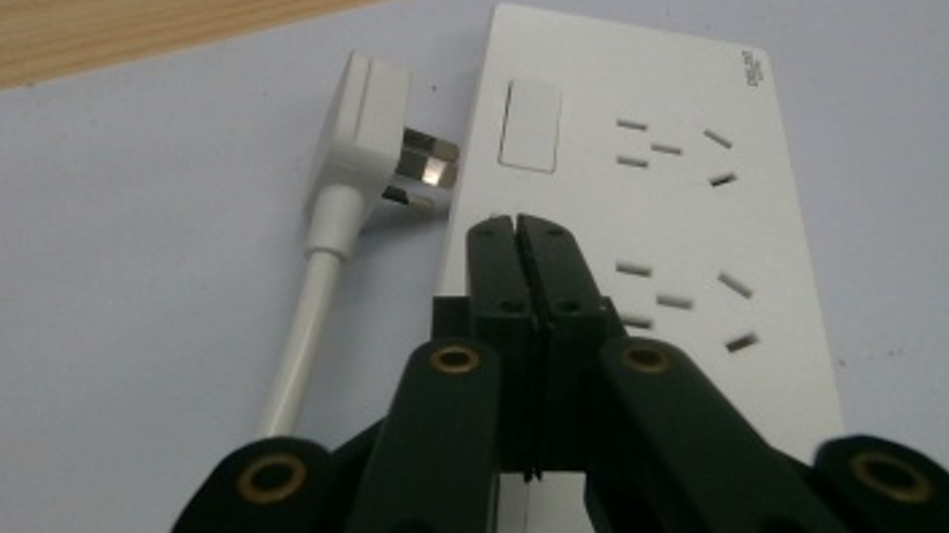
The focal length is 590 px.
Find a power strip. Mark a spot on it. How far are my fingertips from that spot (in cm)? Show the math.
Where the fingertips would meet: pixel (504, 270), depth ≈ 11.4 cm
Power strip: pixel (627, 144), depth ≈ 15.0 cm
Forward = object depth - fingertip depth = 15.0 - 11.4 = 3.6 cm
Right of the fingertips ≈ 3.5 cm
Down from the fingertips ≈ -3.0 cm
Total distance = sqrt(forward^2 + right^2 + down^2) = sqrt(3.6^2 + 3.5^2 + (-3.0)^2) = 5.8 cm
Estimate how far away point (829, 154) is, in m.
0.189
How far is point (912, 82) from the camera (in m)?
0.211
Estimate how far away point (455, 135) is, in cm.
17.9
